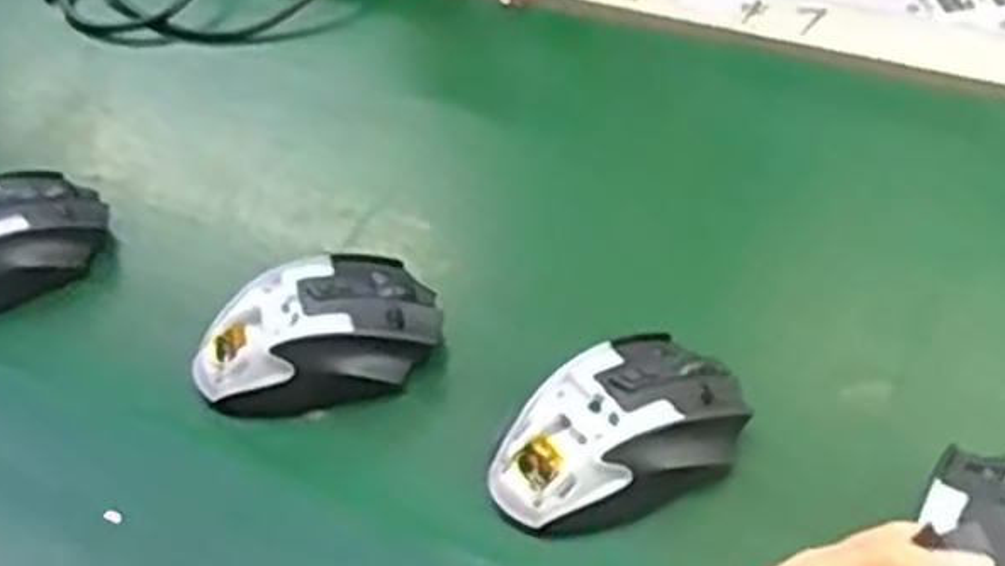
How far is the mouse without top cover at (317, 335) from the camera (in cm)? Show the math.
Edges: (191, 370), (443, 313)
True span ~ 12.3 cm
Span in the image = sqrt((443 - 191)**2 + (370 - 313)**2) = 258 px
Focal length ~ 1210 px
Distance from the camera = focal length * true span / span in the image = 1210 * 12.3 / 258 = 57.7 cm
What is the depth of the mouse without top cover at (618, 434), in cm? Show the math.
Edges: (490, 500), (736, 378)
True span ~ 11.7 cm
Span in the image = sqrt((736 - 490)**2 + (500 - 378)**2) = 275 px
Distance from the camera = focal length * true span / span in the image = 1210 * 11.7 / 275 = 51.5 cm
